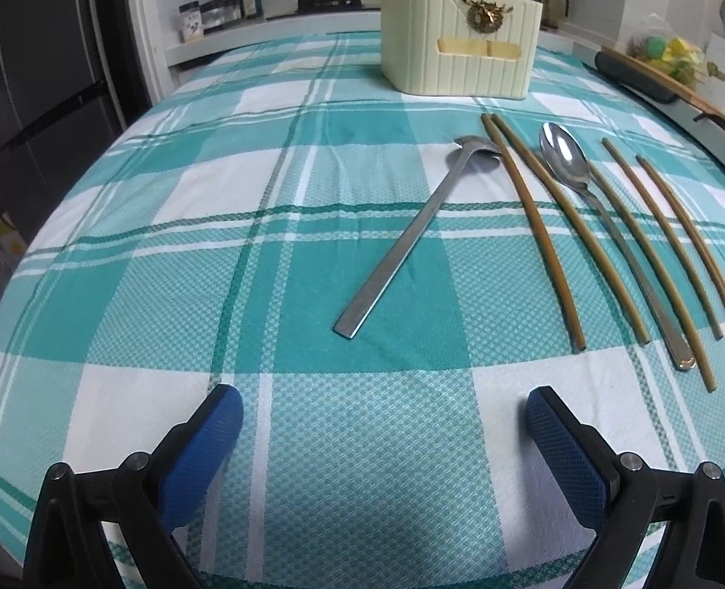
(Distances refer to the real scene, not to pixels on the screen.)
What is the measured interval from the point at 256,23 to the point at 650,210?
0.895m

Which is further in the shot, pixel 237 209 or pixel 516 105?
pixel 516 105

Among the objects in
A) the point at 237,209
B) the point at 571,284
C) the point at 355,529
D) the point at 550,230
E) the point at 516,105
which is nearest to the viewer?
the point at 355,529

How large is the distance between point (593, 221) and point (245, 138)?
10.40 inches

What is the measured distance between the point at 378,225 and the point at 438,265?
38 mm

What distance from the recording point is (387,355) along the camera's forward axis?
0.395ft

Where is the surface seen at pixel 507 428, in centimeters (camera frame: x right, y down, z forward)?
(4.8, 4.5, 9.9)

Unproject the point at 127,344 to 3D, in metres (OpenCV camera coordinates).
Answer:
(-0.109, 0.023, 0.126)

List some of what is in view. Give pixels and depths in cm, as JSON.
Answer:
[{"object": "shiny spoon", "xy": [566, 157], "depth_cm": 18.8}, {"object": "single chopstick", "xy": [666, 281], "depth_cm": 13.0}, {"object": "tablecloth", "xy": [278, 272], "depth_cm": 14.9}]

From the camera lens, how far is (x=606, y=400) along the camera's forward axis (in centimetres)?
9.9

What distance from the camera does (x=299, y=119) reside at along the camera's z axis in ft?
0.850

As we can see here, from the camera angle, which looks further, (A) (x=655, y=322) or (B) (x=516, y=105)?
(B) (x=516, y=105)

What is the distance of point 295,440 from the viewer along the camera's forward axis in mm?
101

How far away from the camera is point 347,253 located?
0.506 feet

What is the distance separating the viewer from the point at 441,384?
11.2 centimetres

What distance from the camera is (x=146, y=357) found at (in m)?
0.122

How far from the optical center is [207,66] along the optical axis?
0.510m

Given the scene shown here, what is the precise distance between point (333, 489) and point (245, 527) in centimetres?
3.2
